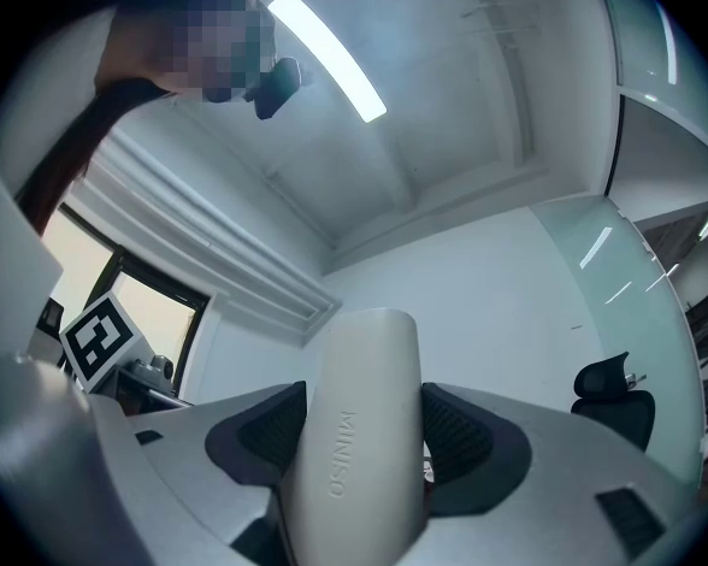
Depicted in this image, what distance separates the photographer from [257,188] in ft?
7.001

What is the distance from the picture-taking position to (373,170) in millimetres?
2272

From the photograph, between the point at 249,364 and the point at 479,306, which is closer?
the point at 479,306

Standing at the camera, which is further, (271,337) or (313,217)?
(313,217)

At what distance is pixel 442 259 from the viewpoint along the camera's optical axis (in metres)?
1.640

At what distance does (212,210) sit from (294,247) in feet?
4.431

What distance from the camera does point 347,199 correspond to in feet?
8.620

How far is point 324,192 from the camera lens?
253.3 cm

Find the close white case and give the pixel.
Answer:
(352, 466)

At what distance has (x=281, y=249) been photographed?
2224mm

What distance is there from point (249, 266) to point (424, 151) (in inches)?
99.54

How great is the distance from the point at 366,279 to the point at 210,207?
1.630 metres

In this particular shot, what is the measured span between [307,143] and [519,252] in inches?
101.54

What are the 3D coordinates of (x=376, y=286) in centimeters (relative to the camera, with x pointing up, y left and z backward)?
(-3.2, -23.9, -195.1)

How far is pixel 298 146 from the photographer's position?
198.8 cm

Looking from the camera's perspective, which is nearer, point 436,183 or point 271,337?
point 271,337

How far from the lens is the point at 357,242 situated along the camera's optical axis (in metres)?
2.857

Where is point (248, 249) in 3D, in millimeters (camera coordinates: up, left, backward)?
(282, 872, -1399)
